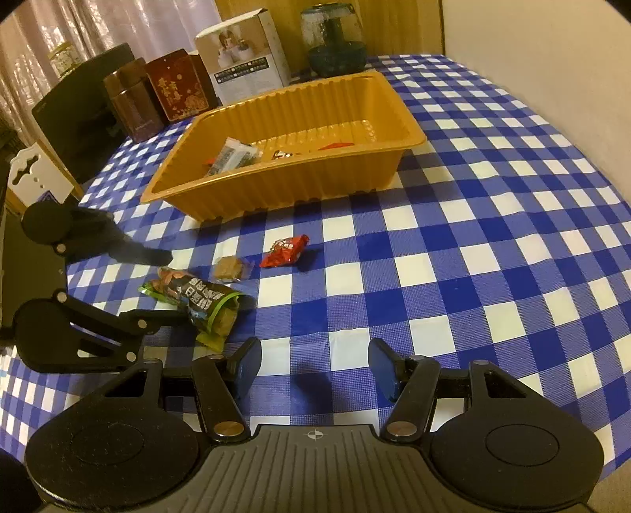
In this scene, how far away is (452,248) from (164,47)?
162.4 cm

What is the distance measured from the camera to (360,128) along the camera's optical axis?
0.35 metres

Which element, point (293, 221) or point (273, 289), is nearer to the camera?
point (273, 289)

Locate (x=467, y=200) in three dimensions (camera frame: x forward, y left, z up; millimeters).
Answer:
(242, -141, 67)

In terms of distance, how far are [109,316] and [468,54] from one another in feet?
2.42

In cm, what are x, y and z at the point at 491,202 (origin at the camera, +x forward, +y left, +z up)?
(23.4, -16.4, 6.6)

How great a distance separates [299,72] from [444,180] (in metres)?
0.51

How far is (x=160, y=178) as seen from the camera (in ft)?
0.89

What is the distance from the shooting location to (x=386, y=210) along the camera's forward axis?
0.26m

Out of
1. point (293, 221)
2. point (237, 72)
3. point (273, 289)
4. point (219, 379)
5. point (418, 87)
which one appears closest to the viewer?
point (219, 379)

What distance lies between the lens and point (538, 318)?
16.3 centimetres

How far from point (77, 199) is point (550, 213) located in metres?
1.86

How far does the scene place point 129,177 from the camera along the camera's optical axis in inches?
17.59

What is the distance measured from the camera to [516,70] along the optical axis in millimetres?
322

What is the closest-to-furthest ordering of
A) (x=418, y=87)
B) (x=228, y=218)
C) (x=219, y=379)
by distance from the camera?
(x=219, y=379) < (x=228, y=218) < (x=418, y=87)

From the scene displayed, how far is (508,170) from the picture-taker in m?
0.26

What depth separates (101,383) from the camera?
208 millimetres

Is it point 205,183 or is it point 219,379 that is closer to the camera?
point 219,379

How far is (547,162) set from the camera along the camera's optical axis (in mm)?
251

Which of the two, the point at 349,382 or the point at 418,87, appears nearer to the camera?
the point at 349,382

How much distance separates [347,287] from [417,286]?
5.1 cm

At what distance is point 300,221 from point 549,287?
22.3 centimetres

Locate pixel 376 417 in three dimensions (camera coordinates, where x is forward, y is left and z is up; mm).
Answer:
(157, -36, -85)
